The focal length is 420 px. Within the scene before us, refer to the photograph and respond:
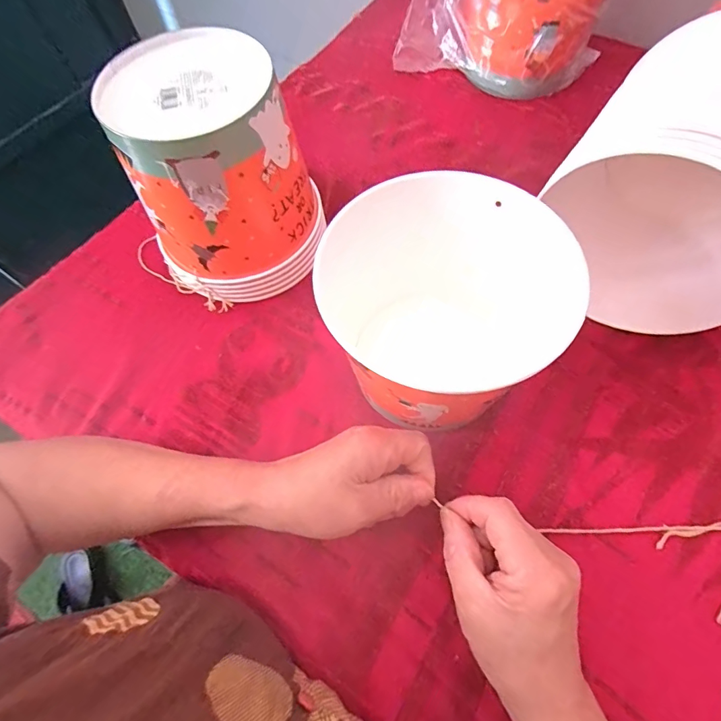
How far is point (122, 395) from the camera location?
0.383m

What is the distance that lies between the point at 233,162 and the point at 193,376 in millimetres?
187

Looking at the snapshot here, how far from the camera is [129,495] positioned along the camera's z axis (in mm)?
277

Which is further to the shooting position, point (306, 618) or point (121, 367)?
point (121, 367)

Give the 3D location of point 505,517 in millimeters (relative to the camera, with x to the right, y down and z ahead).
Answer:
(86, 93, 250)

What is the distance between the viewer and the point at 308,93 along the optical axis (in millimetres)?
555

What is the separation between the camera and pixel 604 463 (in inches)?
12.99

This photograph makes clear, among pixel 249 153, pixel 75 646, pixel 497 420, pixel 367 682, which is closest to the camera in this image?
pixel 75 646

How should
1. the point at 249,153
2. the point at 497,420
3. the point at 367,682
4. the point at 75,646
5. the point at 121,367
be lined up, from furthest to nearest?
the point at 121,367, the point at 497,420, the point at 249,153, the point at 367,682, the point at 75,646

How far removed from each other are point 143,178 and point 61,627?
295 mm

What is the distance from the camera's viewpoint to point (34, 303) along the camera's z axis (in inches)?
17.07

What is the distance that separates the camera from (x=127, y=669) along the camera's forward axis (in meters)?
0.204

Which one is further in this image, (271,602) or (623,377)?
(623,377)

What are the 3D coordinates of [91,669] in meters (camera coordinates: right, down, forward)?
(-0.126, 0.145, 0.198)

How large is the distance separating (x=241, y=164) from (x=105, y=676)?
0.312 metres

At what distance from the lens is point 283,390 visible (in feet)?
1.234

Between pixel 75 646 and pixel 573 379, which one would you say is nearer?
pixel 75 646

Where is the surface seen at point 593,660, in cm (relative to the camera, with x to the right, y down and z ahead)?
(15.4, 19.8, 28.0)

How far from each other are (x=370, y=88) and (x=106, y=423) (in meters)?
0.514

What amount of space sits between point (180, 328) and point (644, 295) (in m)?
0.427

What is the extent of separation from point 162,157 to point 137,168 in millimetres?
40

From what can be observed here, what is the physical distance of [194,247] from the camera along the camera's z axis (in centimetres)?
35.8

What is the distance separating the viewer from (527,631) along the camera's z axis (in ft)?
0.734
